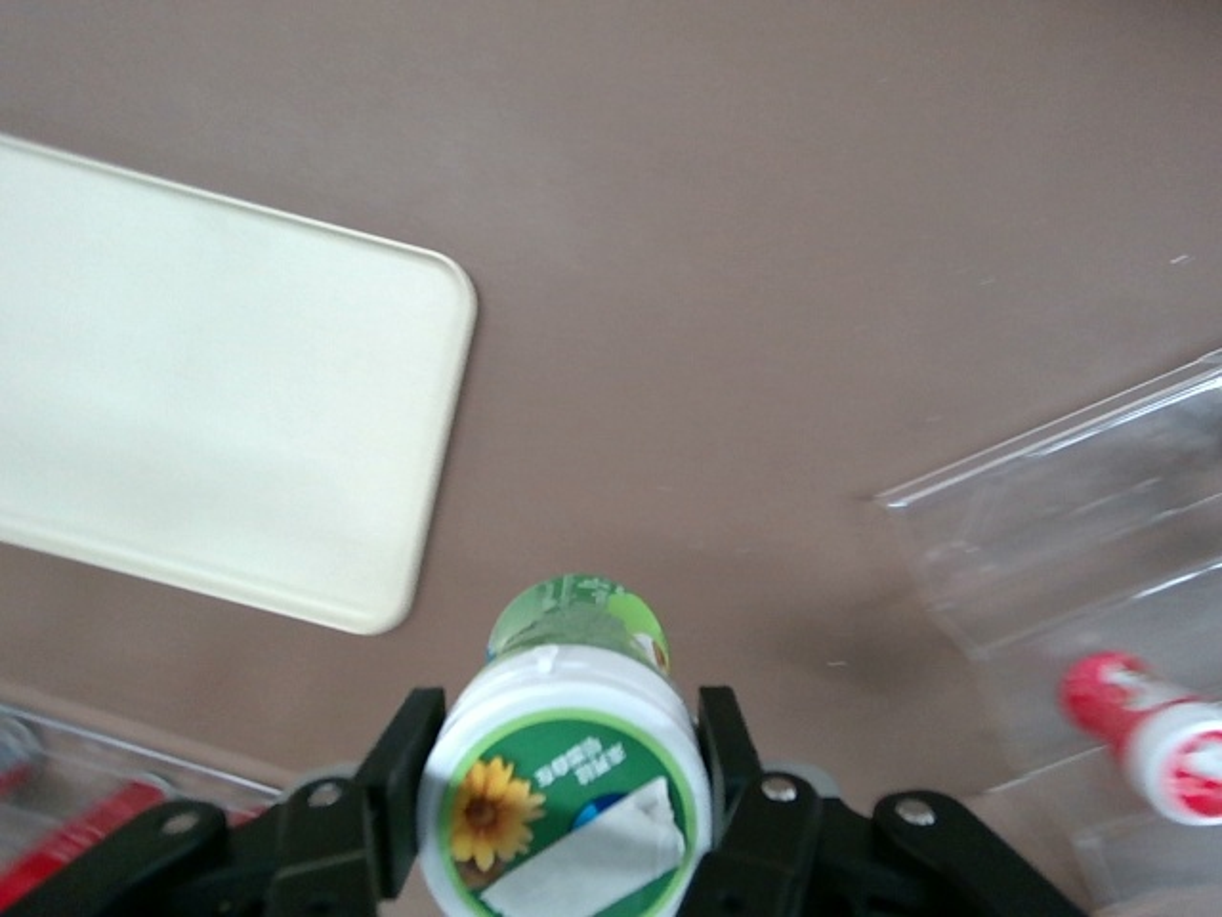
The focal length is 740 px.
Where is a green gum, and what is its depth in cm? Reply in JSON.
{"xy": [571, 774], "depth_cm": 12.7}
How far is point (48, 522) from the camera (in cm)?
51.7
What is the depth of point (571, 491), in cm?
50.7
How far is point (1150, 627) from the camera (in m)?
0.509
